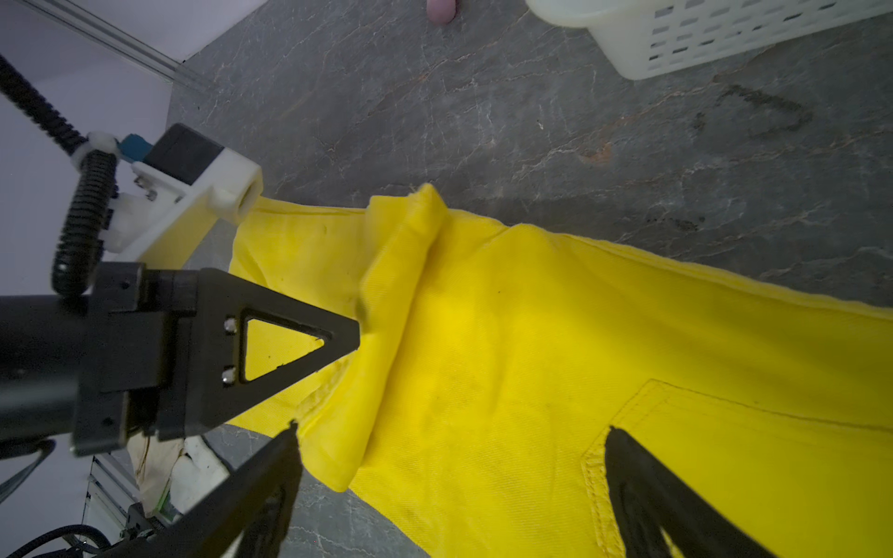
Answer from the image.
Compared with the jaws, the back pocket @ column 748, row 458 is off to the right.
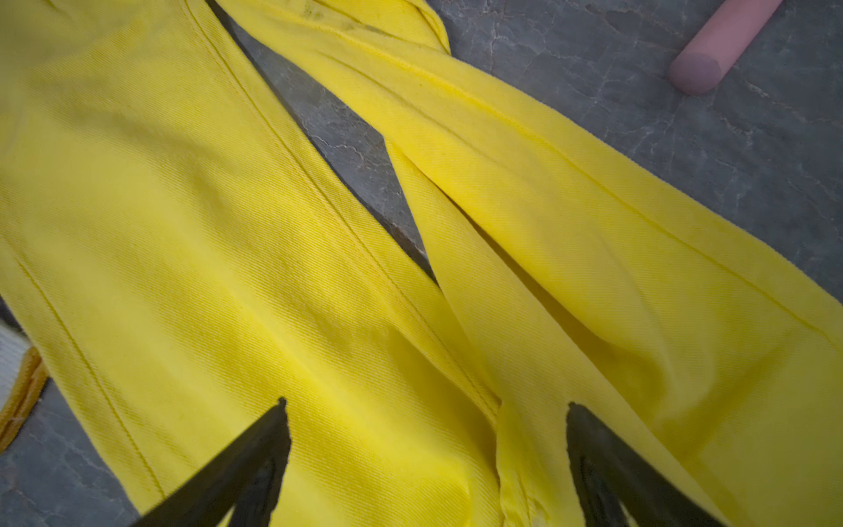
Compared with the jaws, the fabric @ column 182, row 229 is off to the left.
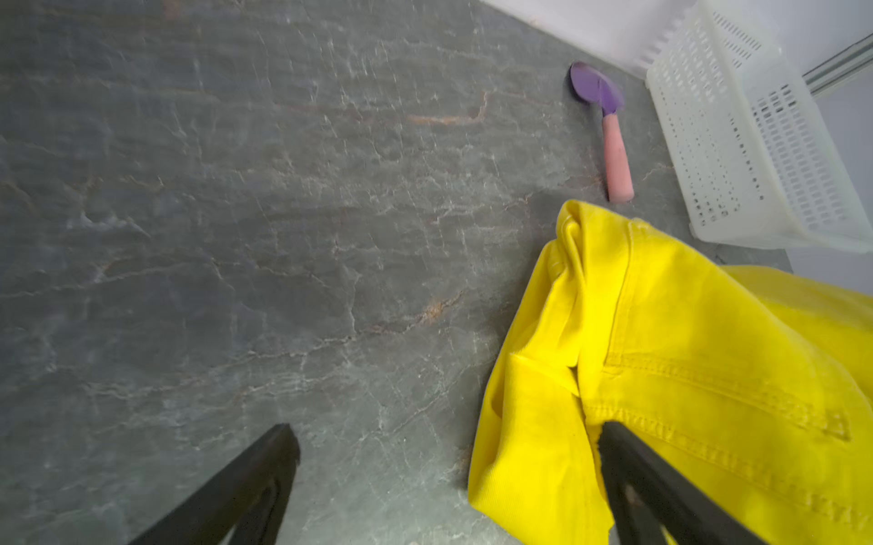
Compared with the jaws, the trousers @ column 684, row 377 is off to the right.
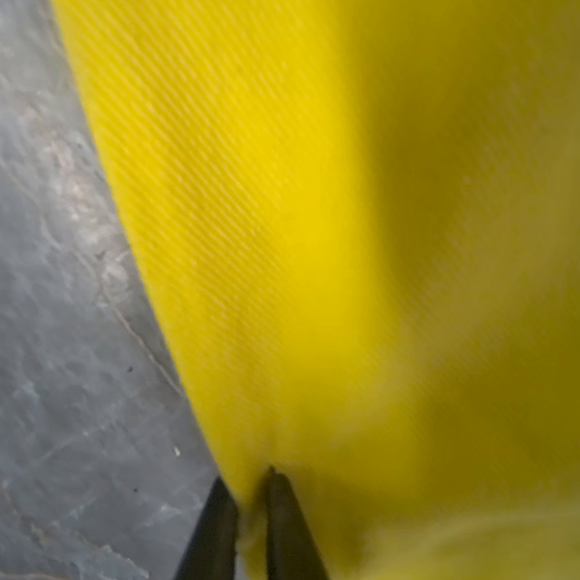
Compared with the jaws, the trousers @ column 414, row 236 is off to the right.
